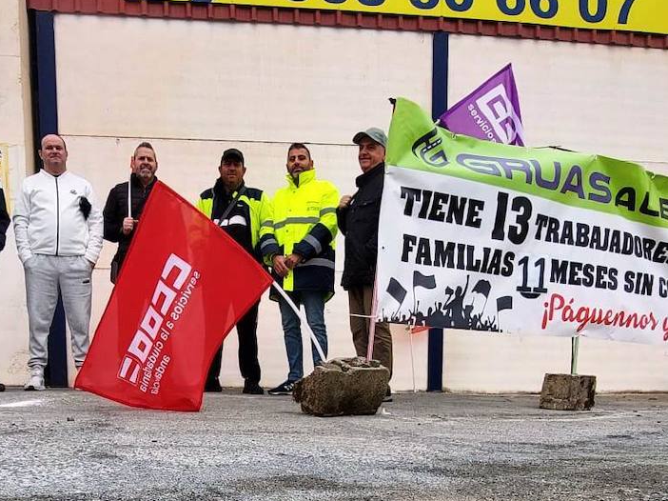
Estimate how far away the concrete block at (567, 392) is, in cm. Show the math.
Opposite edges: (540, 390), (596, 393)
Real size ≈ 38.7 cm
Apparent size = √((596 − 540)² + (393 − 390)²) = 56 px
Focal length ≈ 650 px
Distance from the camera = focal length × real size / apparent size = 650 × 38.7 / 56 = 449.2 cm
